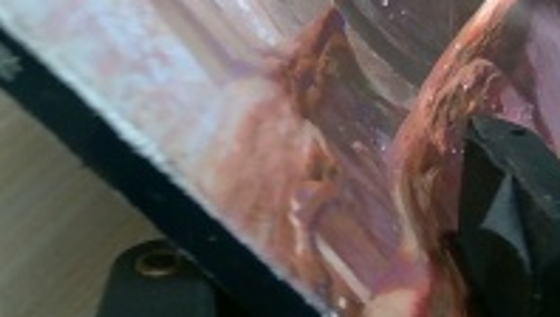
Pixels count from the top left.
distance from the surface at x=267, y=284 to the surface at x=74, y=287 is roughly 8 centimeters
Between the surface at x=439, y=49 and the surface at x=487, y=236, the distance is 6 centimeters.
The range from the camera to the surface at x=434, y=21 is 13 centimeters.
